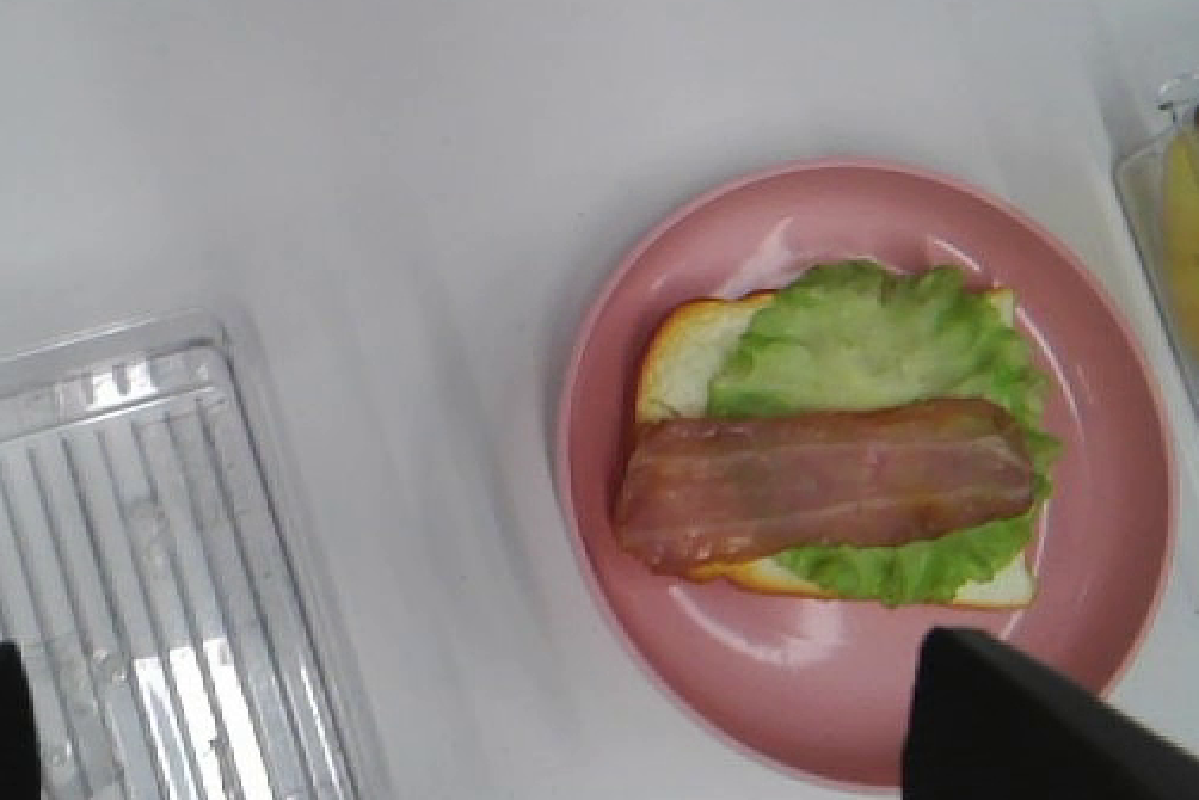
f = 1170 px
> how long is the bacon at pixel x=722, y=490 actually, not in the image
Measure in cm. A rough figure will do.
13 cm
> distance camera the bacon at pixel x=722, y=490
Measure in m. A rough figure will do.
0.38 m
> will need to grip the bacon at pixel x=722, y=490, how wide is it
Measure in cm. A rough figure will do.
4 cm
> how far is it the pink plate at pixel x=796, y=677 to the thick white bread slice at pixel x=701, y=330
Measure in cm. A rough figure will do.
12 cm
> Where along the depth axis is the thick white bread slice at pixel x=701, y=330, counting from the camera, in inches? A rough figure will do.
15 in
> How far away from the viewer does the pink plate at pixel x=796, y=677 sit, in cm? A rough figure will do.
40 cm
